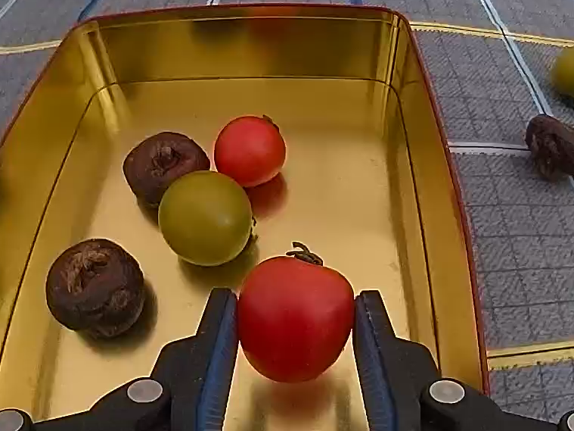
After turning the image 90 degrees counterclockwise, is the green fruit at (206, 216) above or below the dark fruit at (560, 144)?
=> Below.
If the small red tomato at (249, 150) got shoved away from the dark fruit at (560, 144), would it move to the right from the camera's view?
=> No.
Working up from the photo's lower edge, would the green fruit at (206, 216) be met sooner than the dark fruit at (560, 144)?
=> Yes.
